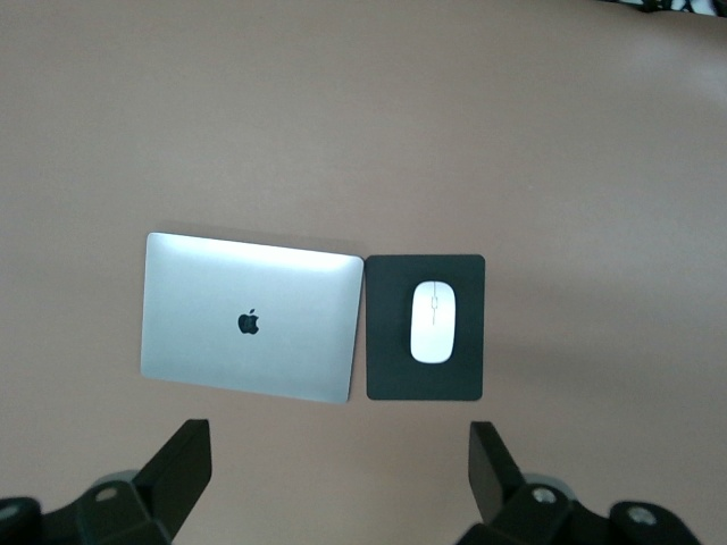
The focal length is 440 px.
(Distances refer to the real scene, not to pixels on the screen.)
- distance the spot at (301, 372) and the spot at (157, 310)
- It comes to 8.8 inches.
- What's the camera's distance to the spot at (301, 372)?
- It's 24.5 inches away.
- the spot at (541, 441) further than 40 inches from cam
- No.
